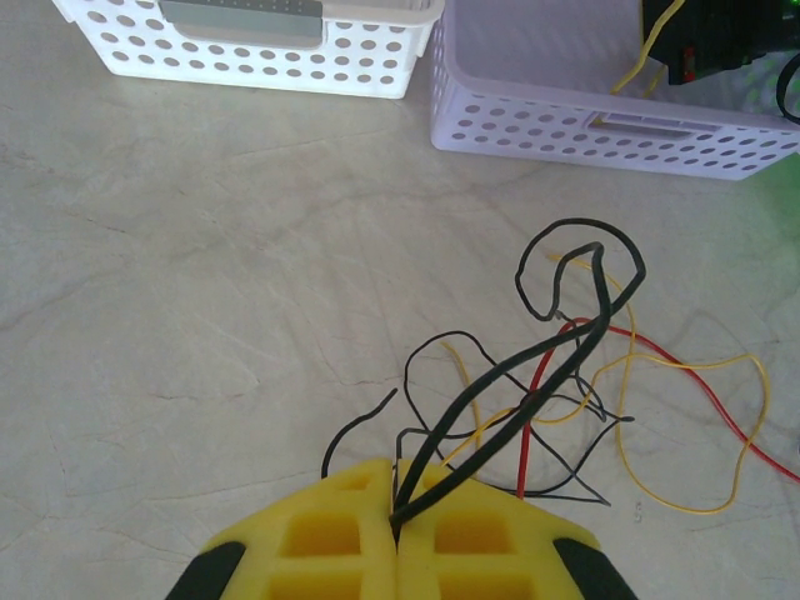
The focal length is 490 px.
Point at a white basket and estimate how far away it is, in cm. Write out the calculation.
Pixel: (368, 46)
Opposite edges: (95, 49), (424, 49)
Size in pixels = 424 - 95 = 329 px
Real size ≈ 19.3 cm
Distance from the camera = focal length * real size / size in pixels = 490 * 19.3 / 329 = 28.7 cm
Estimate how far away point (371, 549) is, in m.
0.06
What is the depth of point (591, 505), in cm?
28.7
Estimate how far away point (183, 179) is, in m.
0.30
